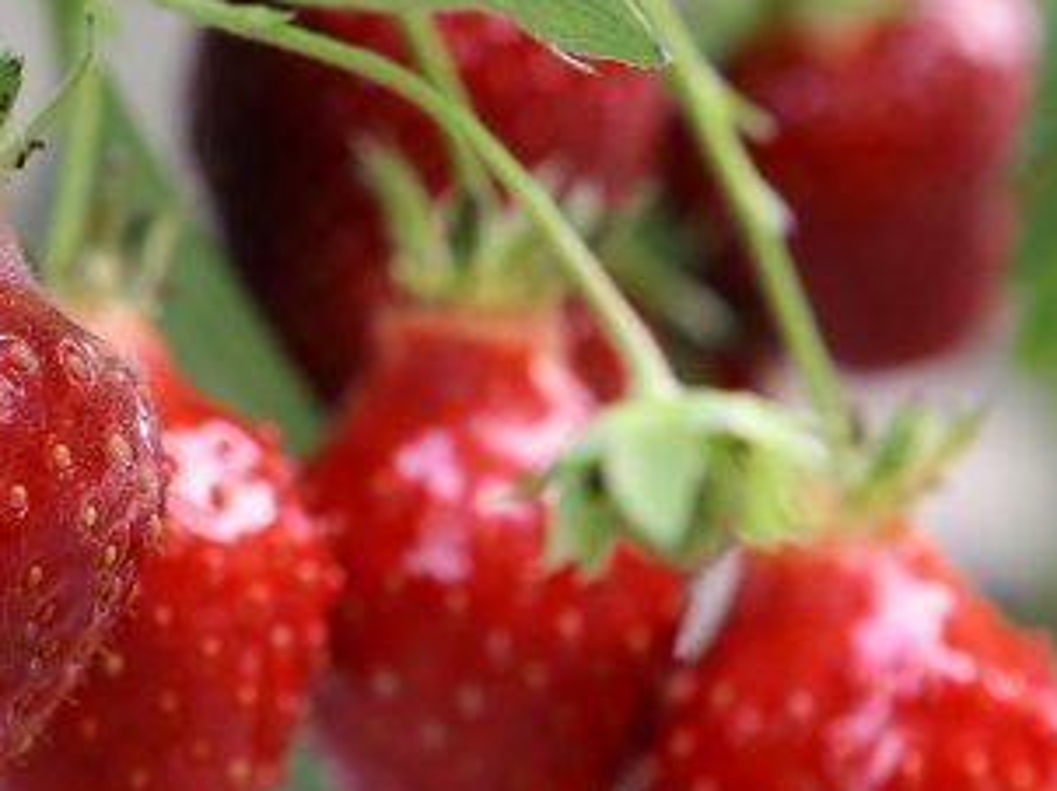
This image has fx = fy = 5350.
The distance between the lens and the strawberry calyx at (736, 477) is 35.5 centimeters.
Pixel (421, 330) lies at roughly 38.3 centimeters from the camera.
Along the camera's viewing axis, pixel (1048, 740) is 37.0 centimeters out.
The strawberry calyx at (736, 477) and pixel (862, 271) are 12.4 centimeters apart.
